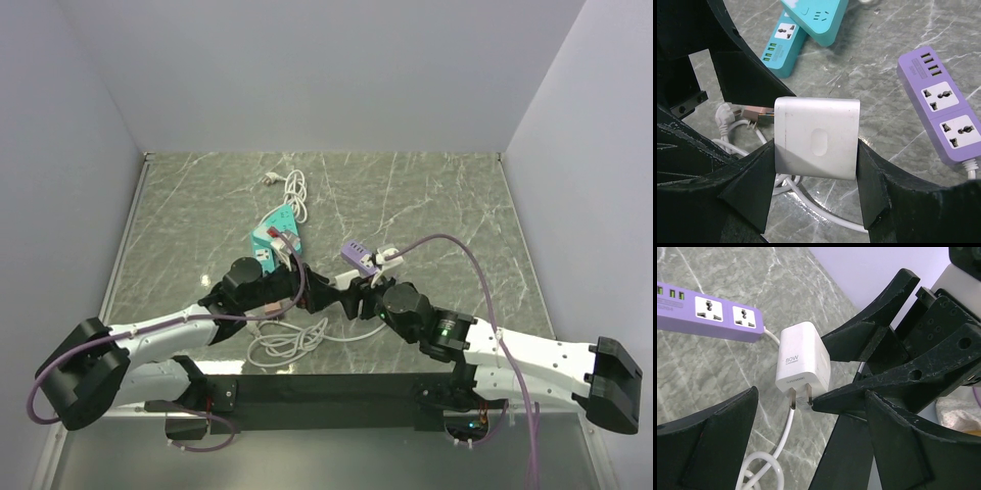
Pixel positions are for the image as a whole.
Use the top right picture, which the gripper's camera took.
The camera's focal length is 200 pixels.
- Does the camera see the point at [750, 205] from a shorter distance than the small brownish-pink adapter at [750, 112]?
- Yep
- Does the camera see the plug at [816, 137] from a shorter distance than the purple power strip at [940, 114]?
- Yep
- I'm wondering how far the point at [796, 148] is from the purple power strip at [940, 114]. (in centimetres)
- 19.8 centimetres
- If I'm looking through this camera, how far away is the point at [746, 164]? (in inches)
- 3.8 inches
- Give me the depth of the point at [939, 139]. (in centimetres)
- 23.4 centimetres
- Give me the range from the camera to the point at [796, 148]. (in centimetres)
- 13.1 centimetres
